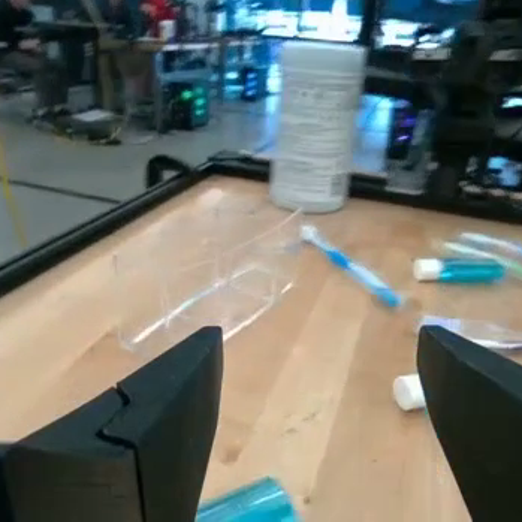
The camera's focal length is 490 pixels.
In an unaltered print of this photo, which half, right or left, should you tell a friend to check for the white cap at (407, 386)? right
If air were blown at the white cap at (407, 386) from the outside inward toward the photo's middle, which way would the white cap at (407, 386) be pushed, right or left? left
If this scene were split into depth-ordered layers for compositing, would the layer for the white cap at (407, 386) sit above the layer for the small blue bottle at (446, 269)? yes
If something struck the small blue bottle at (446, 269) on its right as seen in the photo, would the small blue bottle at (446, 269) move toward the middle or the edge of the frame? the middle
